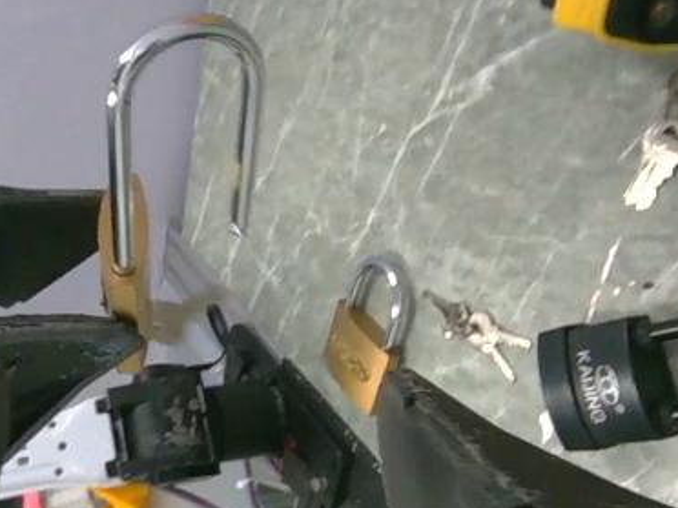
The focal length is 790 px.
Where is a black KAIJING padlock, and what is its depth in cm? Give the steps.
Position in the image: (606, 374)
Edge pixels: (638, 316), (659, 438)
Span in pixels = sqrt((659 - 638)^2 + (438 - 316)^2) = 124 px
Real span: about 5.1 cm
Depth = focal length * real span / span in pixels = 790 * 5.1 / 124 = 32.5 cm
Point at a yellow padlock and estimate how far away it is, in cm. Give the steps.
Position in the image: (363, 348)
Edge pixels: (348, 396), (392, 255)
Span in pixels = sqrt((392 - 348)^2 + (396 - 255)^2) = 148 px
Real span: about 10.4 cm
Depth = focal length * real span / span in pixels = 790 * 10.4 / 148 = 55.5 cm
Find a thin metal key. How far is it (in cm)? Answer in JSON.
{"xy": [487, 337], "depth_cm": 43.7}
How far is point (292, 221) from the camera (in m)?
0.633
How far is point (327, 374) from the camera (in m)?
0.602
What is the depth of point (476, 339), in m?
0.447
